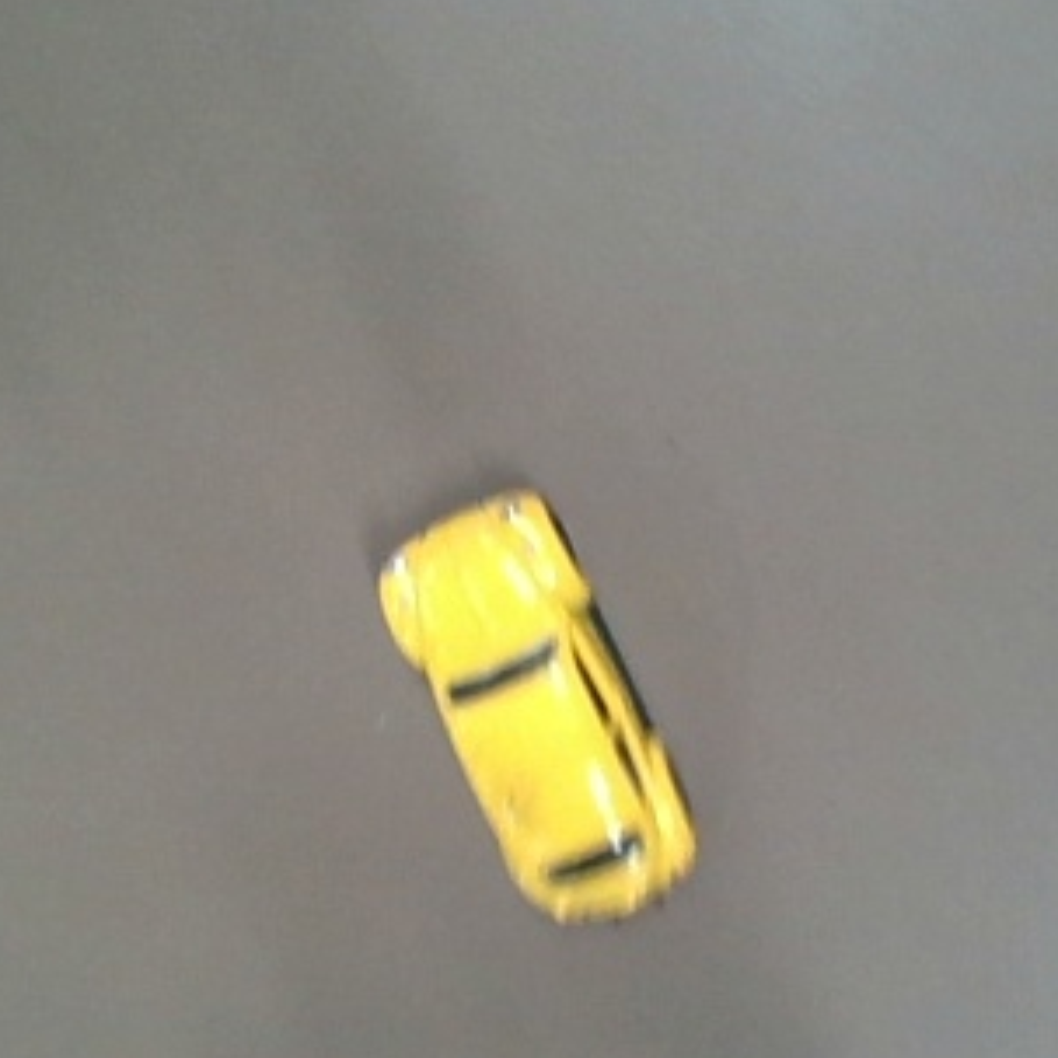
For the yellow beetle car, the width is 4.3 centimetres.
From one end to the other, the yellow beetle car is roughly 10.3 centimetres.
